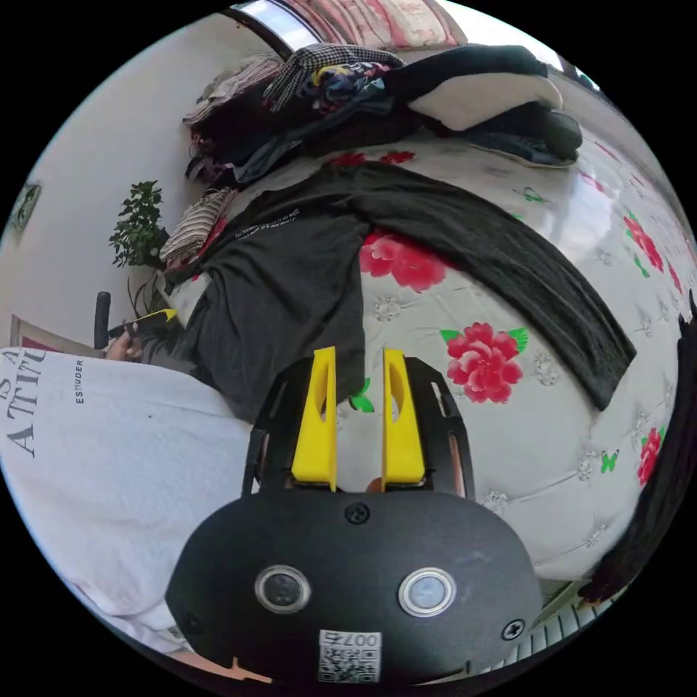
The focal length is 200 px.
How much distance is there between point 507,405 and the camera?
20.4cm

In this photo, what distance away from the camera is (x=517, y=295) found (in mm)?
220

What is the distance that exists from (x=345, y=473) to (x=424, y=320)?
245mm

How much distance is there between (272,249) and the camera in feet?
1.521

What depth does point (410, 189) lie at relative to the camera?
33.9cm

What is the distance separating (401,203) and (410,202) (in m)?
0.018

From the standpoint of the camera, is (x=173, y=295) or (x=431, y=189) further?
(x=173, y=295)

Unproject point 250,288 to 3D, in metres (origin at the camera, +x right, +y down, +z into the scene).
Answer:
(-0.233, -0.161, 0.454)

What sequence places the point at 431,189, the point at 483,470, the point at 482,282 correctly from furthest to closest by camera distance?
the point at 431,189
the point at 482,282
the point at 483,470

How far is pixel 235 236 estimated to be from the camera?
0.592m

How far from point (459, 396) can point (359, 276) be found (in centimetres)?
24.9

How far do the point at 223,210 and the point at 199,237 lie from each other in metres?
0.229

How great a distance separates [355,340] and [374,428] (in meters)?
0.132

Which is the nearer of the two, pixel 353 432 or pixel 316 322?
pixel 353 432

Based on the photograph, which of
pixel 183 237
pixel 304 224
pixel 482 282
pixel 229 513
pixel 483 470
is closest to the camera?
pixel 229 513

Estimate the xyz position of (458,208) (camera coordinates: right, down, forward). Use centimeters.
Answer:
(21.3, -27.5, 29.2)

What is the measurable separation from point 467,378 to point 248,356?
1.264 feet

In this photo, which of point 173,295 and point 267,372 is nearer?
point 267,372

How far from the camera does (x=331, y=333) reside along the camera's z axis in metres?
0.332

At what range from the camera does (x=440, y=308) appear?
0.889 feet

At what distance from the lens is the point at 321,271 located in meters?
0.378

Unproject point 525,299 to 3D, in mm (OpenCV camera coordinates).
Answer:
(252, -77, 214)

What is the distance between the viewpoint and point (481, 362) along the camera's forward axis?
23.1 cm
